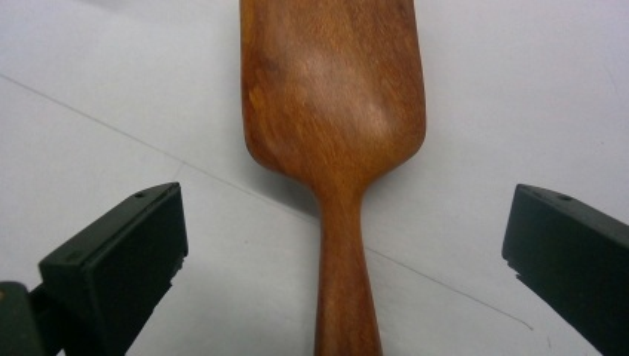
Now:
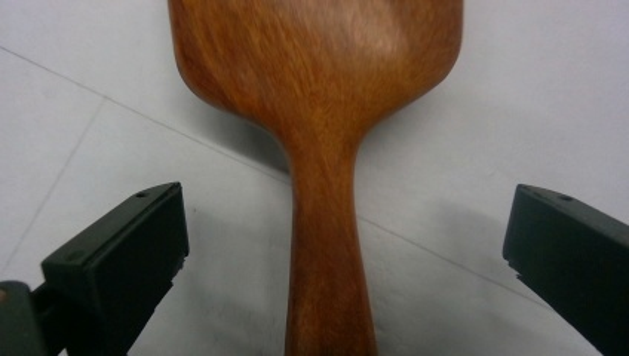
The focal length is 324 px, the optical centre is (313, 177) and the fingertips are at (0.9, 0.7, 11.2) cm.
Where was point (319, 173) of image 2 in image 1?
[339, 212]
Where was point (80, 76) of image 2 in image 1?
[167, 148]
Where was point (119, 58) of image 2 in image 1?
[195, 136]
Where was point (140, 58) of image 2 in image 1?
[209, 136]
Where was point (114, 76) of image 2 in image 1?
[191, 148]
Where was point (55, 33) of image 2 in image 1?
[152, 119]
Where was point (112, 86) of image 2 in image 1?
[188, 155]
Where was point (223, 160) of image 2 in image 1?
[267, 207]
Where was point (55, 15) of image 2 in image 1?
[153, 108]
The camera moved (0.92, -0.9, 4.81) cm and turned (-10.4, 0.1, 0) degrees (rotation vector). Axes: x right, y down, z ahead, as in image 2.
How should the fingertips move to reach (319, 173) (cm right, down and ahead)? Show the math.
Same point in image 1: (339, 212)
Lens distortion: small
With the camera's turn undone = (339, 212) rotated by (10.4, -0.1, 0) degrees = (338, 153)
Parallax in y = 153 − 173 = -20 px
Pixels from centre = 153 − 177 = -24 px
Depth = (focal length × move down − pixels from centre × move ahead) ÷ parallax = (324 × (-0.9) − (-24) × 4.81) ÷ (-20) = (-291.6 − (-115.44)) ÷ (-20) = -176.16 ÷ (-20) = 8.8 cm
Right of the camera = (x − centre x) × depth ÷ focal length = (319 − 313) × 8.8 ÷ 324 = 0.2 cm
Down from the camera = (y − centre y) × depth ÷ focal length = (173 − 177) × 8.8 ÷ 324 = -0.1 cm
From the fingertips = (right, down, depth) − fingertips = (0.2, -0.1, 8.8) − (0.9, 0.7, 11.2) = (-0.7, -0.8, -2.4) cm
Between the fingers? maybe
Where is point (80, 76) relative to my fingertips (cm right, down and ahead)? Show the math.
Same point in image 1: (167, 148)
Lens distortion: small
With the camera's turn undone = (167, 148) rotated by (10.4, -0.1, 0) degrees = (161, 87)
Parallax in x = 161 − 80 = 81 px
Pixels from centre = 161 − 313 = -152 px
Depth = (focal length × move right − pixels from centre × move ahead) ÷ parallax = (324 × 0.92 − (-152) × 4.81) ÷ 81 = (298.08 − (-731.12)) ÷ 81 = 1029.2 ÷ 81 = 12.7 cm
Right of the camera ≈ -9.3 cm
Down from the camera ≈ -4.0 cm
From the fingertips = (right, down, depth) − fingertips = (-9.3, -4.0, 12.7) − (0.9, 0.7, 11.2) = (-10.2, -4.7, 1.5) cm
Between the fingers? no
